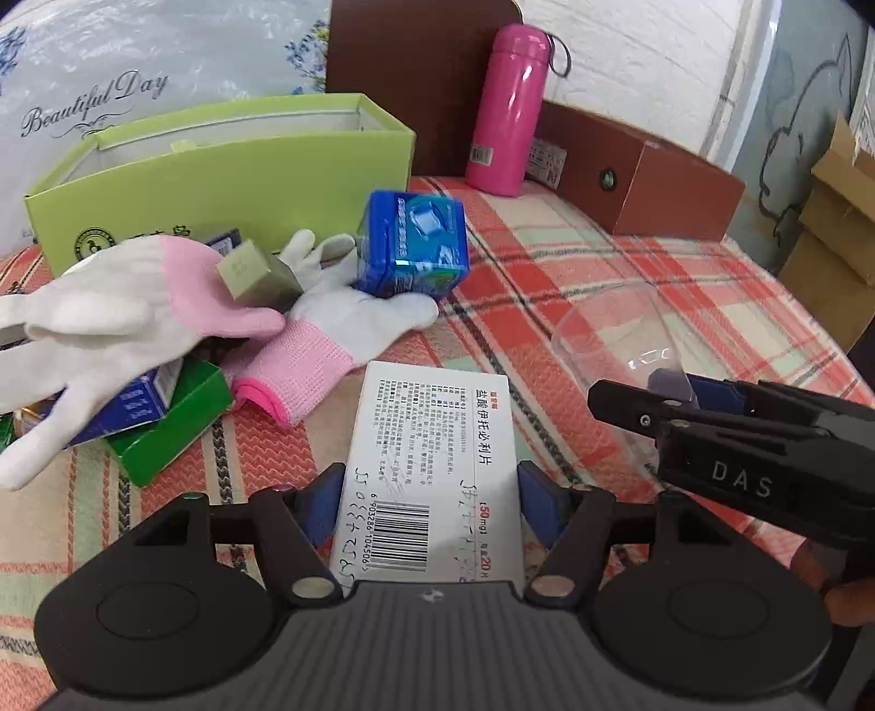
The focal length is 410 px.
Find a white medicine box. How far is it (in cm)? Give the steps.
Position in the image: (430, 471)
Endpoints: (345, 475), (517, 473)
Span in pixels = sqrt((517 - 345)^2 + (475 - 473)^2) = 172 px
Physical span: about 6.1 cm
Depth = focal length * physical span / span in pixels = 410 * 6.1 / 172 = 14.5 cm
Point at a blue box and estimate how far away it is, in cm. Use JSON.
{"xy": [413, 246], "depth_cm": 21.7}
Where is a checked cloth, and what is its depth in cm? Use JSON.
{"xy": [575, 263], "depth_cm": 33.6}
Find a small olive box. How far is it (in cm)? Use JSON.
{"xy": [257, 277], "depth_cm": 17.6}
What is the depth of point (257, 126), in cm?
31.5
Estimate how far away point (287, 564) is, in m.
0.066
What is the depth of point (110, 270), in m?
0.136
